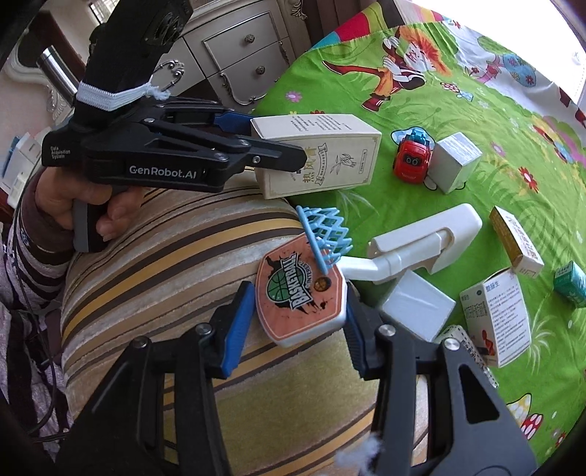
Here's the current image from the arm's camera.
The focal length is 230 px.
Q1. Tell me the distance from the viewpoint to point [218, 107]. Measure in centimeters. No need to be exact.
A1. The depth is 16 centimeters.

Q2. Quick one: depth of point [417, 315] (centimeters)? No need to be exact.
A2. It's 12 centimeters away.

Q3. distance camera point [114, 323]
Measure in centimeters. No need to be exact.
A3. Estimated at 10 centimeters.

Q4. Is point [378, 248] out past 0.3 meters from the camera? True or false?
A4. False.

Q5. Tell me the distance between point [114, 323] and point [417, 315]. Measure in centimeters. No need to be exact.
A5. Around 20 centimeters, point to point.

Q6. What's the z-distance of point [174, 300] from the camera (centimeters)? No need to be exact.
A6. Depth: 12 centimeters.

